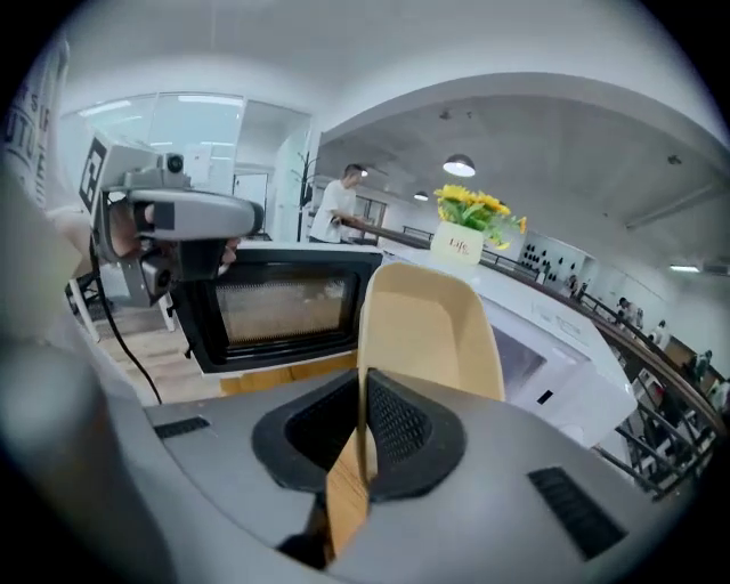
Between the spot at pixel (233, 290) and the spot at pixel (487, 268), which is at greater depth? Reply in plain English. In this photo, of the spot at pixel (233, 290) and the spot at pixel (487, 268), the more distant one is the spot at pixel (487, 268).
Which is closer to where the photo was taken from, the spot at pixel (446, 192) or the spot at pixel (342, 278)? Reply in plain English. Out of the spot at pixel (446, 192) and the spot at pixel (342, 278), closest to the camera is the spot at pixel (342, 278).
Measure the spot at pixel (294, 197) to the spot at pixel (404, 238), straight line. (Unit: mm) Reply in plain English. Straight-line distance, the spot at pixel (294, 197) to the spot at pixel (404, 238): 1884 mm.
How far away does the spot at pixel (404, 238) sit from the point where this was shot (mm)? Reply in plain English. The camera sees the spot at pixel (404, 238) at a depth of 1217 mm.
What is the direct line distance between the spot at pixel (292, 148) and the spot at pixel (342, 278) (mm)? Reply in plain English. The estimated distance from the spot at pixel (342, 278) to the spot at pixel (292, 148) is 3178 mm.
